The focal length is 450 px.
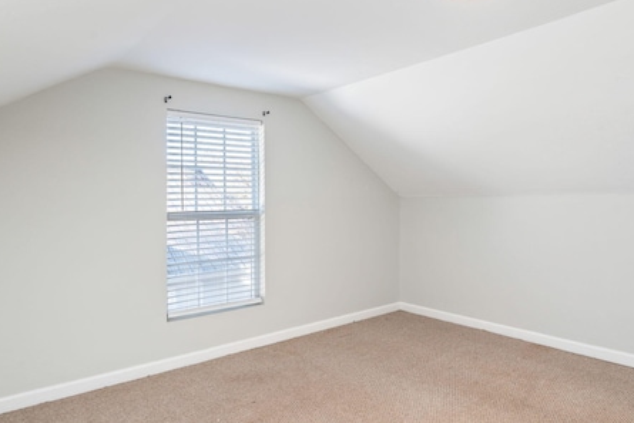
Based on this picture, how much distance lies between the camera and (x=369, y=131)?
3.76m

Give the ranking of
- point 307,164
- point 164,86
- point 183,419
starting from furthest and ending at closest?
1. point 307,164
2. point 164,86
3. point 183,419

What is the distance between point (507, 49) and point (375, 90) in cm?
101

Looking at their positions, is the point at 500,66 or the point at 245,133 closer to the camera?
the point at 500,66

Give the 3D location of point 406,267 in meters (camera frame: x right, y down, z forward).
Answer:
(0.92, 0.57, 4.57)

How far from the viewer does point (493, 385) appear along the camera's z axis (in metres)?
2.78

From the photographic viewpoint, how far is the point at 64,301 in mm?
2694

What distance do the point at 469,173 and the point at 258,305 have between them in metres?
2.03

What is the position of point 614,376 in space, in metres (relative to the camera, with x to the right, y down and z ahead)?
(1.94, 1.08, 2.87)

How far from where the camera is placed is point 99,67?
2.66 m

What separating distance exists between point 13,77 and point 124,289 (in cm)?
148

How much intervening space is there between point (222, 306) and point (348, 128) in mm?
1812

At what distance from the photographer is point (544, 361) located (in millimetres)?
3163

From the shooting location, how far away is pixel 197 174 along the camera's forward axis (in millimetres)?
3267

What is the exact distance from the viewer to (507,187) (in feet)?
11.9

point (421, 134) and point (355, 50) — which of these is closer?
point (355, 50)

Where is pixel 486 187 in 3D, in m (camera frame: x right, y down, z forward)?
(1.43, -0.20, 3.75)

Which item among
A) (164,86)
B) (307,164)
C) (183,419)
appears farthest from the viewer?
(307,164)

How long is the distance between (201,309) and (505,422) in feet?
6.93

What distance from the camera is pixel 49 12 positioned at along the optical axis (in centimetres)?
134

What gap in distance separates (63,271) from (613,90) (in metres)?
3.28

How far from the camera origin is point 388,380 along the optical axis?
2.86 metres
